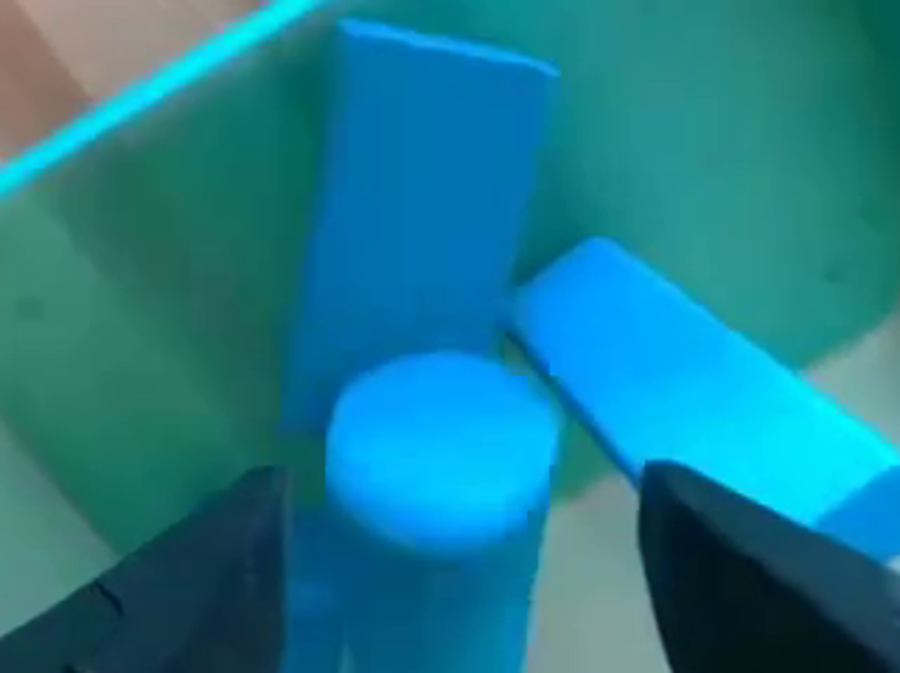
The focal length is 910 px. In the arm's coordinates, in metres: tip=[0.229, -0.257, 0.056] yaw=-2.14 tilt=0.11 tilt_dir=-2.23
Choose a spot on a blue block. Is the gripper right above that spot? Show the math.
Blue block: at (435, 525)
Going straight down, the gripper lands at: (464, 479)
Offset right in the image: about -0.004 m
Offset up in the image: about -0.005 m
Image right, in the arm's axes = (cos(yaw), sin(yaw)) = (cos(-2.14), sin(-2.14)) = (-0.539, -0.842)
Image up, in the arm's axes = (-sin(yaw), cos(yaw)) = (0.842, -0.539)
Move = offset right * image right + offset up * image up = -0.004 * (-0.539, -0.842) + (-0.005) * (0.842, -0.539) = (-0.002, 0.006) m
Target = tip + move = (0.229, -0.257) + (-0.002, 0.006) = (0.227, -0.251) m
Distance to move = sqrt((-0.002)^2 + 0.006^2) = 0.006 m
Lined up (within 0.02 m)? 0.006 < 0.02, so yes
